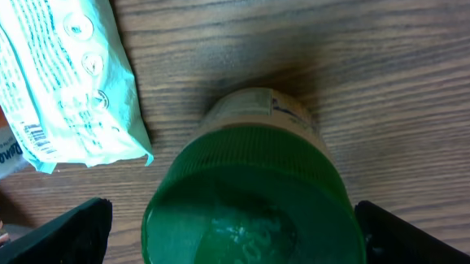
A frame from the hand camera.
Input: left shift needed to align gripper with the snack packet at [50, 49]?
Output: Yes
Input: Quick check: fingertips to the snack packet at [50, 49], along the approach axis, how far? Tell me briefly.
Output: 54 mm forward.
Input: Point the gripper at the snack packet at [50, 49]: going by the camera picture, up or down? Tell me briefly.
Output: Looks like up.
